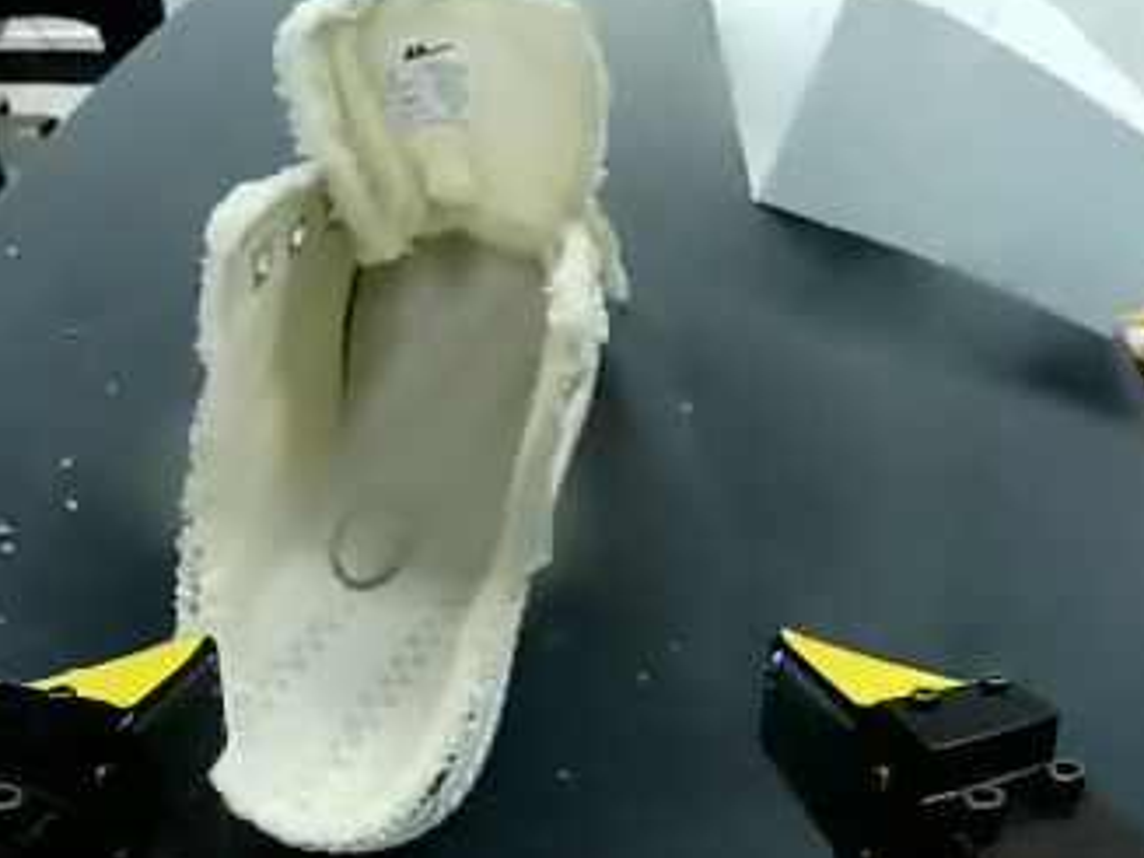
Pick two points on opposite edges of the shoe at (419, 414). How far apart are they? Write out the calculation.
True span ≈ 8.4 cm
Endpoints: (200, 350), (569, 459)
Span in pixels = sqrt((569 - 200)^2 + (459 - 350)^2) = 385 px
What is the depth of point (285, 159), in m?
0.330
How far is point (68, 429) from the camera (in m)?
0.223
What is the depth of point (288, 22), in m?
0.161
